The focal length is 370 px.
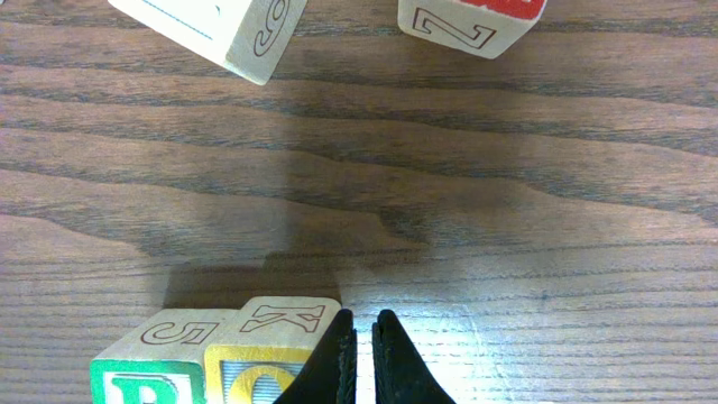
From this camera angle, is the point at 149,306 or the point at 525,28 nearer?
the point at 525,28

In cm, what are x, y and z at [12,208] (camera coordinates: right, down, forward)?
(-11.4, 0.2, 11.8)

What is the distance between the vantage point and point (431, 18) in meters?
0.09

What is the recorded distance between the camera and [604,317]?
110 mm

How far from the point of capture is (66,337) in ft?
0.40

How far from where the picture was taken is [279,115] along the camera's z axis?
0.354ft

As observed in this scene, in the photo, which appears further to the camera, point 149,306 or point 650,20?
point 149,306

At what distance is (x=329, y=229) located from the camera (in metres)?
0.11

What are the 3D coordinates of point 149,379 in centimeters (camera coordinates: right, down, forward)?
(-5.2, 4.4, 8.9)

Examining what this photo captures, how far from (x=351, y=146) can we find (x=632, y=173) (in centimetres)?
8.1

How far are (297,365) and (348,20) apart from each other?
9.2 cm

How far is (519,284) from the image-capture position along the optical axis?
0.11 meters

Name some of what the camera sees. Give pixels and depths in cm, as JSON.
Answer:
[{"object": "green-lettered block", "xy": [143, 370], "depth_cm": 8.9}, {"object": "bench", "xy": [506, 202], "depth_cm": 10.7}, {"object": "yellow-faced block", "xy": [273, 361], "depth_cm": 8.7}]

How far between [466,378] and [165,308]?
0.10m

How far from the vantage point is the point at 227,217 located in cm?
11.3

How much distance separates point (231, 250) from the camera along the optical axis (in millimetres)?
115

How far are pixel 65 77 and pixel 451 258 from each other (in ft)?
0.43

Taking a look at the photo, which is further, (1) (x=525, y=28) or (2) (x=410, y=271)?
(2) (x=410, y=271)
